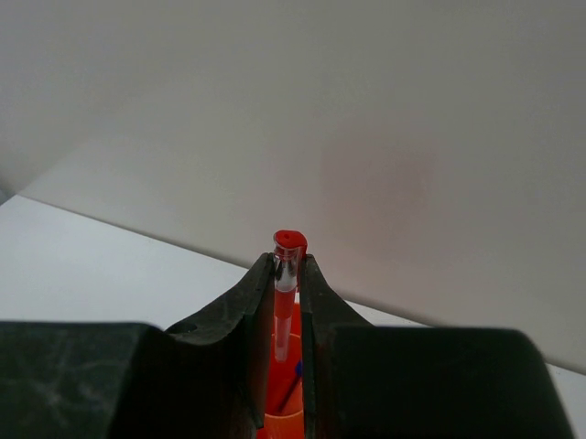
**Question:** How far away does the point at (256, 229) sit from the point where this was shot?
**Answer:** 410 millimeters.

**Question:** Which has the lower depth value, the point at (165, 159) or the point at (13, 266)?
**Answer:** The point at (165, 159).

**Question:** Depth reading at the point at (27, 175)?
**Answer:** 532 millimeters.

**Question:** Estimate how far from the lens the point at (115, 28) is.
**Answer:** 287 millimeters.

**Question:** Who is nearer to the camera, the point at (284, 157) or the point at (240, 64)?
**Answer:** The point at (240, 64).

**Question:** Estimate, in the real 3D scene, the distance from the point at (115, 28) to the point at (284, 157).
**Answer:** 170 millimeters.

